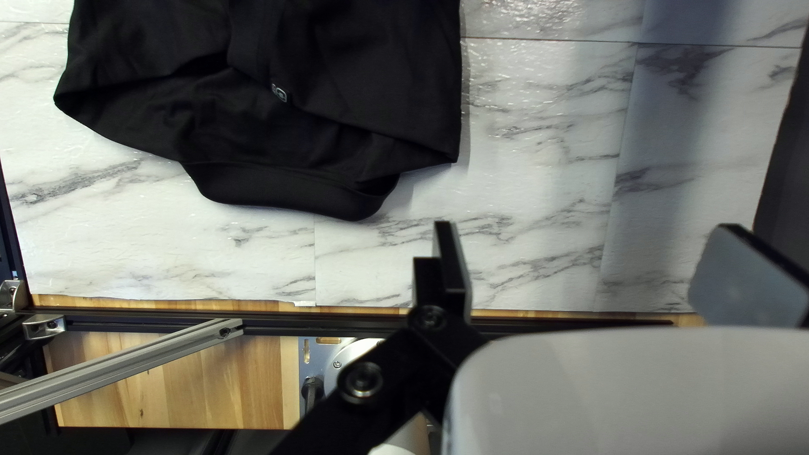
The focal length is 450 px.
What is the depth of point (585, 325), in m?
0.49
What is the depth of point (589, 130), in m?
0.44
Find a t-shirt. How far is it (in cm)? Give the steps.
Location: (336, 92)
Endpoints: (61, 110), (461, 110)
Apparent span = 461 - 61 = 400 px
Real span: about 36.1 cm
Depth = focal length * real span / apparent span = 450 * 36.1 / 400 = 40.6 cm
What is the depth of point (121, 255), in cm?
46.2
